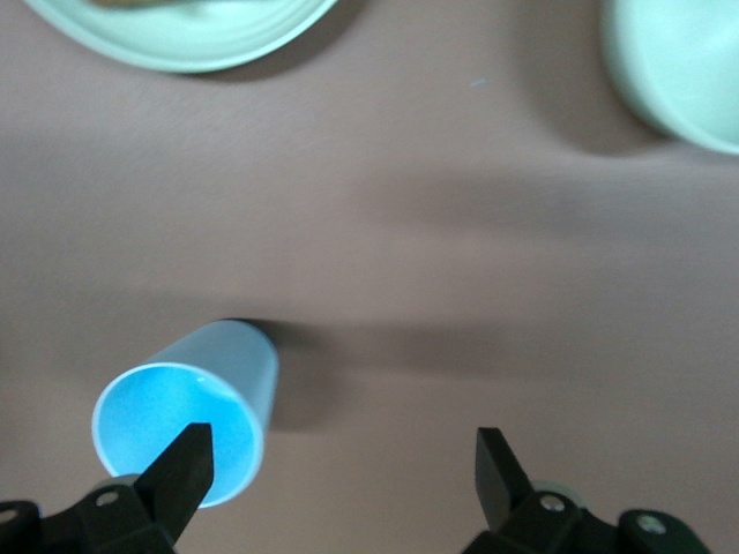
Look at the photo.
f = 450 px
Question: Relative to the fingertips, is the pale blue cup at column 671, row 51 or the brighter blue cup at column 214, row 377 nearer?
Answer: brighter blue cup

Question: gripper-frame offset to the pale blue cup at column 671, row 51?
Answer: right by 6.3 inches, then up by 6.8 inches, then forward by 2.9 inches

